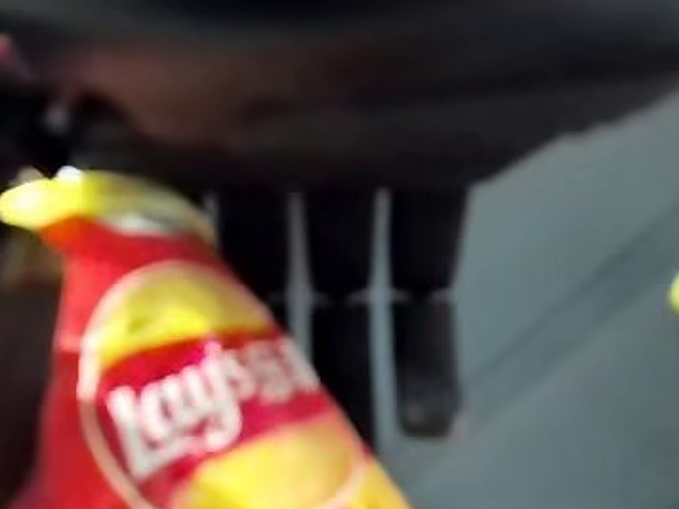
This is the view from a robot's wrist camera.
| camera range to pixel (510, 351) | 489mm. |
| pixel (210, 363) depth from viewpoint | 70mm. |
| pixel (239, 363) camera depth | 72mm. |
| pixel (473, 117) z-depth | 64mm. |
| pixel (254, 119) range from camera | 62mm. |
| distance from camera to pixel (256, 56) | 53mm. |
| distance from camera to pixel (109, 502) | 63mm. |
